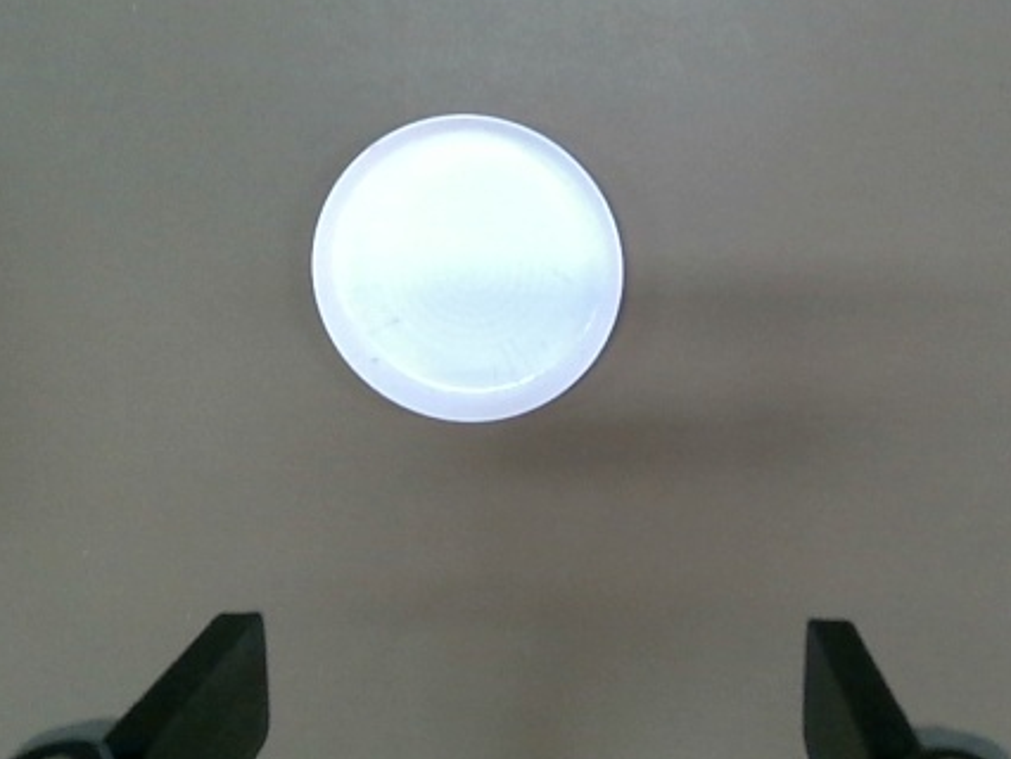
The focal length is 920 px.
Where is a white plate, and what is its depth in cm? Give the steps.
Location: (468, 269)
Endpoints: (312, 268), (622, 268)
Span in pixels = 622 - 312 = 310 px
Physical span: about 18.4 cm
Depth = focal length * physical span / span in pixels = 920 * 18.4 / 310 = 54.6 cm
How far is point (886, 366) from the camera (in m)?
0.564
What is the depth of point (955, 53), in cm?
53.2
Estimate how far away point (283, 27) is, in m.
0.533
